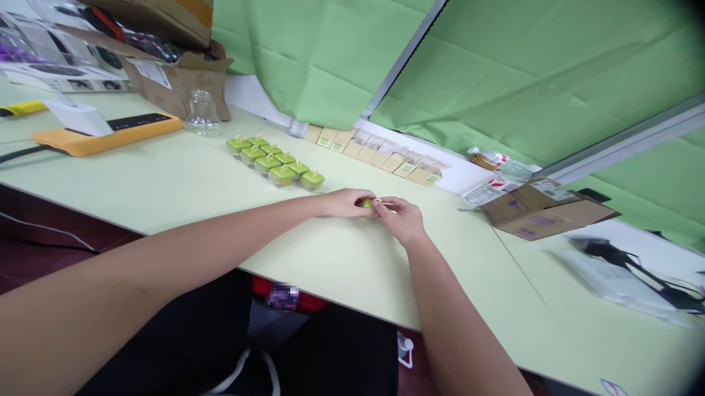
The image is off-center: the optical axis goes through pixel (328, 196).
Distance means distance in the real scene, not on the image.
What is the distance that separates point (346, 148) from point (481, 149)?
1.710 ft

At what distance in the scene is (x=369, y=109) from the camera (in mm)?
605

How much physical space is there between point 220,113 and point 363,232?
569 mm

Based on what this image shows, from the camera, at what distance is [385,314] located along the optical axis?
0.24 m

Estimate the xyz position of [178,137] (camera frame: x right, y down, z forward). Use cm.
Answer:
(-34.0, -17.7, 39.3)

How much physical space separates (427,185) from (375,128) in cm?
33.6

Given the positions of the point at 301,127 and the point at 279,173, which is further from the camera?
the point at 301,127

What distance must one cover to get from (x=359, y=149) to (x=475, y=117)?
413 millimetres

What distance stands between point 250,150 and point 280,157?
66mm

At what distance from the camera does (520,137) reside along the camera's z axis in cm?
60.2

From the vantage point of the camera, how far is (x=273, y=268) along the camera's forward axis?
24.3 centimetres

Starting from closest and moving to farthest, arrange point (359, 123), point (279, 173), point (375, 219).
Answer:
1. point (279, 173)
2. point (375, 219)
3. point (359, 123)

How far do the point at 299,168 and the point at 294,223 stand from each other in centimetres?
19.1

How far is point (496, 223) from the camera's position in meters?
0.58

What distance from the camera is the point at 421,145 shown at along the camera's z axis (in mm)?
615

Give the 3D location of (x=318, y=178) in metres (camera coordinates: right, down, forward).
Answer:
(-0.024, -0.051, 0.379)

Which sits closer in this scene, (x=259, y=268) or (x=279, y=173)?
(x=259, y=268)

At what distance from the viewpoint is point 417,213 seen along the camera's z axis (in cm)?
31.1

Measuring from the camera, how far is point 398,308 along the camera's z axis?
0.25 meters

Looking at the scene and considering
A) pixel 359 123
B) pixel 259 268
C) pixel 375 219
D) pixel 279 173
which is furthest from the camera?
pixel 359 123

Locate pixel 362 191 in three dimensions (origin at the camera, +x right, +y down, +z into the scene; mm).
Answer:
(65, -12, 345)

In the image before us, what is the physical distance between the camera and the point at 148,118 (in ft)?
1.21

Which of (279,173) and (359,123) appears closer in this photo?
(279,173)
